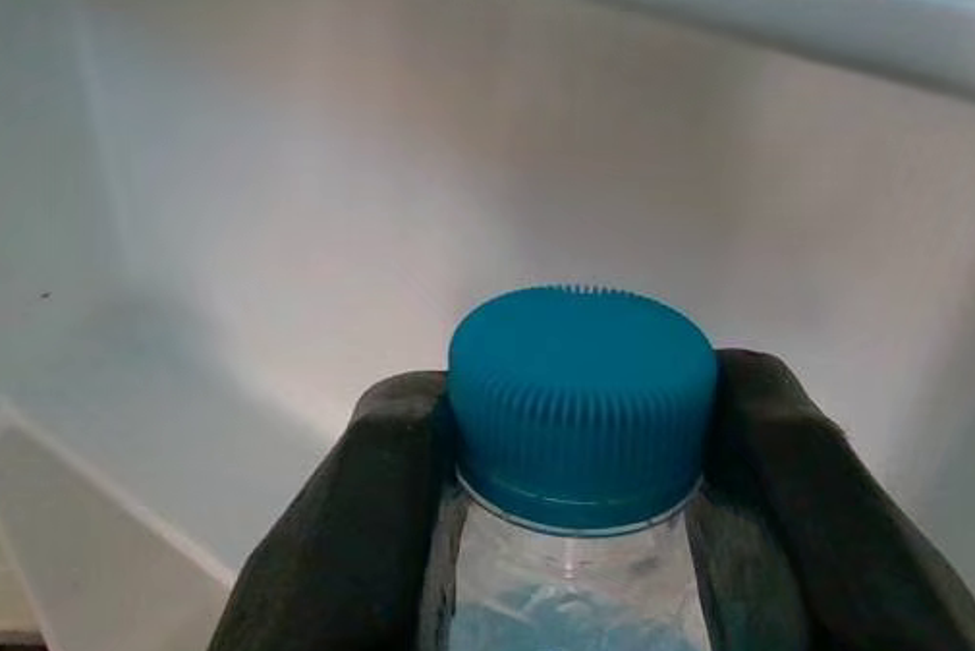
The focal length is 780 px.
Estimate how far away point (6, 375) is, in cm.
27.4
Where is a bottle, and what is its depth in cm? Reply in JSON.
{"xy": [595, 468], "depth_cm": 7.6}
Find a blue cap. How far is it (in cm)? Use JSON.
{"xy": [578, 385], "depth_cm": 7.7}
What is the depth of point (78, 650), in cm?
37.6
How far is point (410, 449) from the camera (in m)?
0.072
